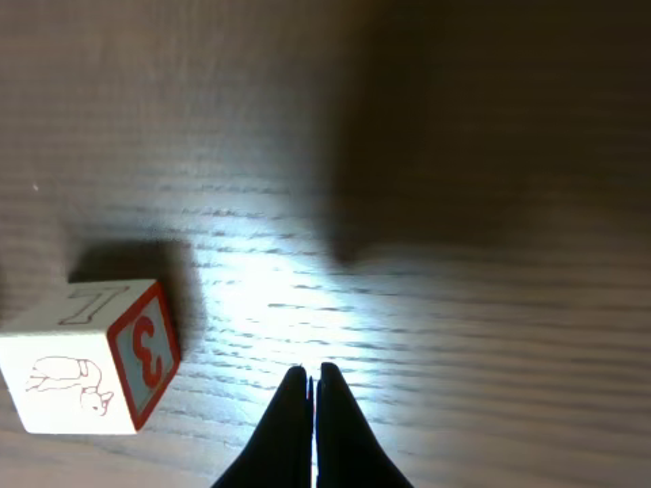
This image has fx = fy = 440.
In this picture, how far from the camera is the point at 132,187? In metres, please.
Around 0.115m.
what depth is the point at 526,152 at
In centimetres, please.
Its depth is about 10.4cm.
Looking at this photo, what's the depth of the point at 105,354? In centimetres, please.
9.9cm from the camera.
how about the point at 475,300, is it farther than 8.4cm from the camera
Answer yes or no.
yes
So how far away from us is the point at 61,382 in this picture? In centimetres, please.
10.2cm, roughly.
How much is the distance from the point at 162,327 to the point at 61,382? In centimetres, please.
Straight line: 2.8cm.
